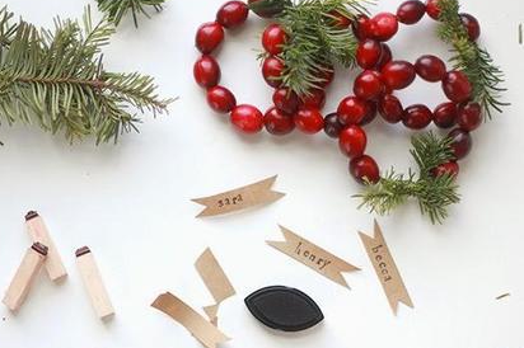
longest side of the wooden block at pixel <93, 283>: 5cm.
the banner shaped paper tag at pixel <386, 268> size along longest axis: 6cm.
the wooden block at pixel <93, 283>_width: 1cm.
